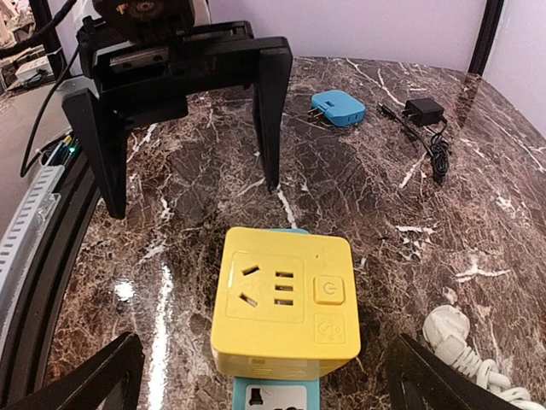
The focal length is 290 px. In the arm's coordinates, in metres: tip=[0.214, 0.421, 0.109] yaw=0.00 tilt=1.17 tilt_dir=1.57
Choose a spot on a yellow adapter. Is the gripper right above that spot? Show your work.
Yellow adapter: at (285, 320)
Going straight down, the gripper lands at: (266, 358)
Gap right in the picture: about 0.008 m
Gap up in the picture: about 0.015 m
Picture right, in the arm's axes = (cos(yaw), sin(yaw)) = (cos(0.00), sin(0.00)) = (1.000, 0.000)
Picture up, in the arm's axes = (-sin(yaw), cos(yaw)) = (0.000, 1.000)
Move = gap right * picture right + gap up * picture up = 0.008 * (1.000, 0.000) + 0.015 * (0.000, 1.000) = (0.008, 0.015) m
Goal = tip + move = (0.214, 0.421) + (0.008, 0.015) = (0.222, 0.436) m
Distance to move = sqrt(0.008^2 + 0.015^2) = 0.017 m
Lined up (within 0.02 m)? 0.017 < 0.02, so yes
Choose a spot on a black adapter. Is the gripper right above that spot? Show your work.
Black adapter: at (423, 111)
Going straight down, the gripper lands at: (266, 358)
Gap right in the picture: about 0.211 m
Gap up in the picture: about 0.297 m
Picture right, in the arm's axes = (cos(yaw), sin(yaw)) = (cos(0.00), sin(0.00)) = (1.000, 0.000)
Picture up, in the arm's axes = (-sin(yaw), cos(yaw)) = (0.000, 1.000)
Move = gap right * picture right + gap up * picture up = 0.211 * (1.000, 0.000) + 0.297 * (0.000, 1.000) = (0.211, 0.297) m
Goal = tip + move = (0.214, 0.421) + (0.211, 0.297) = (0.425, 0.718) m
Distance to move = sqrt(0.211^2 + 0.297^2) = 0.364 m
Lined up (within 0.02 m)? 0.364 >= 0.02, so no
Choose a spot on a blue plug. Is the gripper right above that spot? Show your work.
Blue plug: at (344, 110)
Going straight down, the gripper lands at: (266, 358)
Gap right in the picture: about 0.099 m
Gap up in the picture: about 0.300 m
Picture right, in the arm's axes = (cos(yaw), sin(yaw)) = (cos(0.00), sin(0.00)) = (1.000, 0.000)
Picture up, in the arm's axes = (-sin(yaw), cos(yaw)) = (0.000, 1.000)
Move = gap right * picture right + gap up * picture up = 0.099 * (1.000, 0.000) + 0.300 * (0.000, 1.000) = (0.099, 0.300) m
Goal = tip + move = (0.214, 0.421) + (0.099, 0.300) = (0.313, 0.721) m
Distance to move = sqrt(0.099^2 + 0.300^2) = 0.316 m
Lined up (within 0.02 m)? 0.316 >= 0.02, so no
